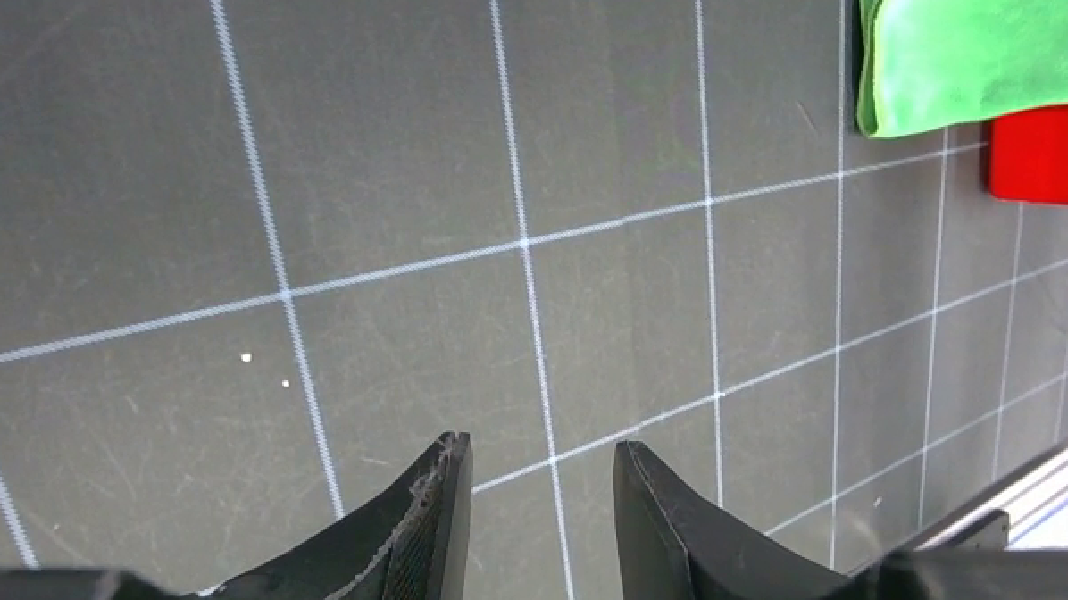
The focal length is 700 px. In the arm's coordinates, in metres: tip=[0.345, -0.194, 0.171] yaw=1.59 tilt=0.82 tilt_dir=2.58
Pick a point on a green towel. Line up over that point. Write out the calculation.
Green towel: pixel (986, 24)
Going straight down, the gripper lands at: (345, 336)
Error right in the picture ~ 0.361 m
Error up in the picture ~ 0.154 m
Picture right, in the arm's axes = (cos(yaw), sin(yaw)) = (cos(1.59), sin(1.59)) = (-0.019, 1.000)
Picture up, in the arm's axes = (-sin(yaw), cos(yaw)) = (-1.000, -0.019)
Move = error right * picture right + error up * picture up = 0.361 * (-0.019, 1.000) + 0.154 * (-1.000, -0.019) = (-0.161, 0.358) m
Goal = tip + move = (0.345, -0.194) + (-0.161, 0.358) = (0.184, 0.164) m
Length of the move = sqrt((-0.161)**2 + 0.358**2) = 0.393 m
Already lined up (within 0.02 m)? 0.393 >= 0.02, so no
